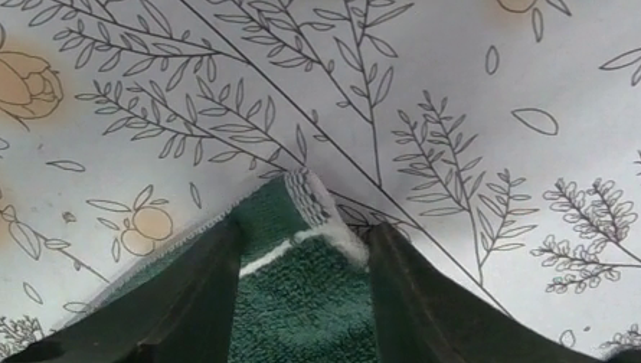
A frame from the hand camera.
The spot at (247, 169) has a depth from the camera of 143 millimetres.
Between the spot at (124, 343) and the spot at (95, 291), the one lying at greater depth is the spot at (95, 291).
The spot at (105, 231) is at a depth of 153 millimetres.
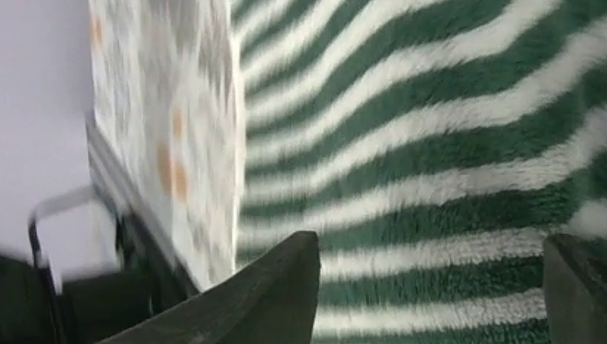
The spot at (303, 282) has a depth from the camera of 133 millimetres.
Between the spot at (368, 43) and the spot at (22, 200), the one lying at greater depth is the spot at (22, 200).
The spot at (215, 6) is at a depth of 352 millimetres.
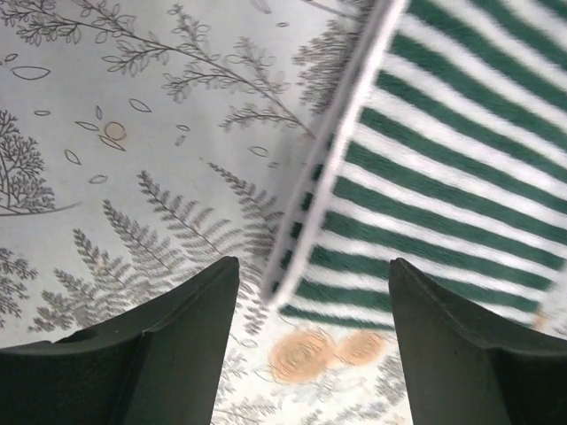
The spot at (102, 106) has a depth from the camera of 153 millimetres.
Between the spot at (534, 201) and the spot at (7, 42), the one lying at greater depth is the spot at (534, 201).
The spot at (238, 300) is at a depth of 202 millimetres.
